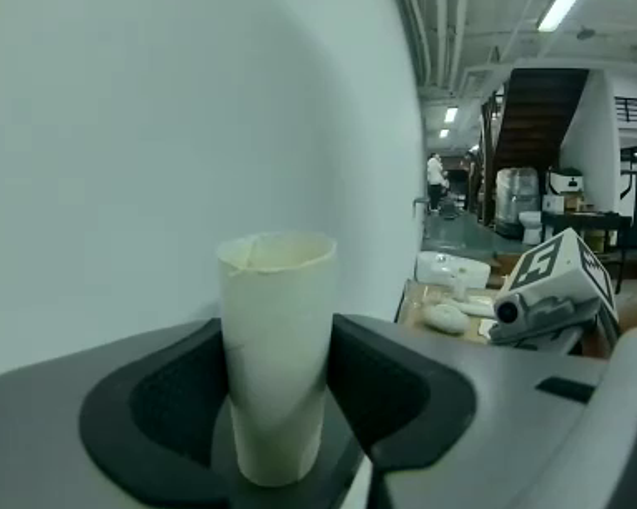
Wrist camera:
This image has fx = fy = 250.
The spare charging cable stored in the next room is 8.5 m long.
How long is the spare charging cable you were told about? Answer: The spare charging cable is 8.5 m long.
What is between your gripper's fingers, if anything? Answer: A white, open-topped cylinder is between the black fingers.
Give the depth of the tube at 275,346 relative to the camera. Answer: 7.8 centimeters, roughly.
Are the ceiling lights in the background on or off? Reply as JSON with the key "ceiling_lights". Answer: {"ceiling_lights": "on"}
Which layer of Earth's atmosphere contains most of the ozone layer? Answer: The stratosphere
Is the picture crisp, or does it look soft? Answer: The picture looks rather soft, without much fine detail.
